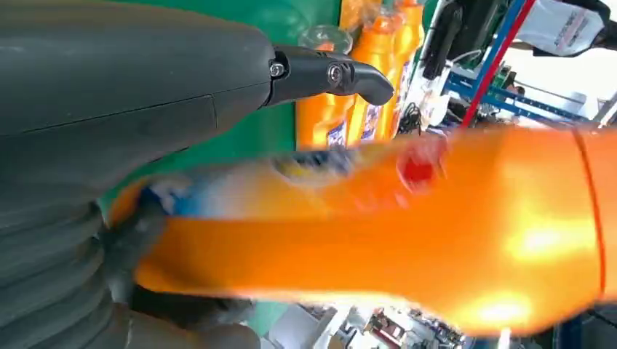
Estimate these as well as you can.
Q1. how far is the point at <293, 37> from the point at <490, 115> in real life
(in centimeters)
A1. I get 376.7 cm.

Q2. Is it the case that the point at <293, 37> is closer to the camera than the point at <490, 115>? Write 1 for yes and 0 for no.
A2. 1

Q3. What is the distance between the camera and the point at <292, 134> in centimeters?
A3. 46.1 cm, roughly.

